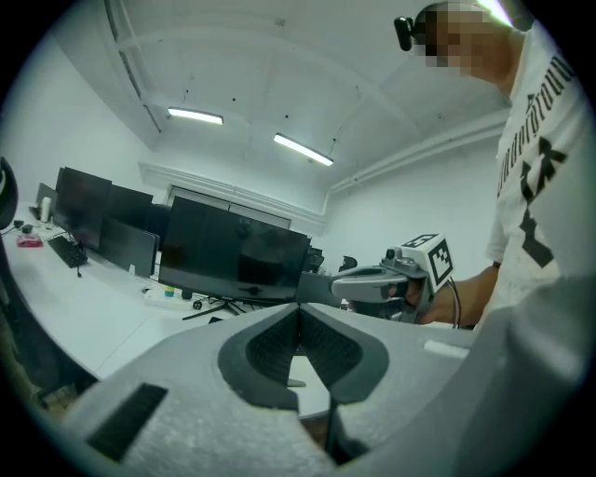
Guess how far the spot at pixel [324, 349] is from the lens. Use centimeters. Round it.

7 cm

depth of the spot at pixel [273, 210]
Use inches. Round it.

142 in

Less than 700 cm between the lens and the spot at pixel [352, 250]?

yep

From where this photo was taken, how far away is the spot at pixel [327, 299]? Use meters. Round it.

0.87 m

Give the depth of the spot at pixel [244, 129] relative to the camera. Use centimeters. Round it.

270 cm

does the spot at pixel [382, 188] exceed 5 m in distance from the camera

nope

